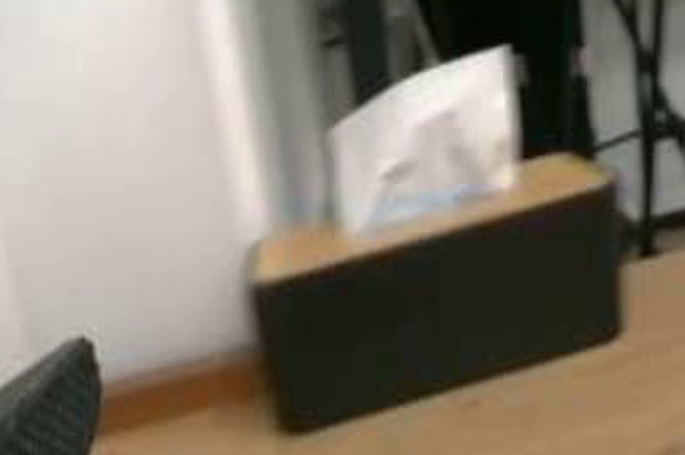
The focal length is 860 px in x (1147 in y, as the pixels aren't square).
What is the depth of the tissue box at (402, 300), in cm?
51.8
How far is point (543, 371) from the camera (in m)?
0.531
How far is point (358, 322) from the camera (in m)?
0.516
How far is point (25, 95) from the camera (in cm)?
54.7
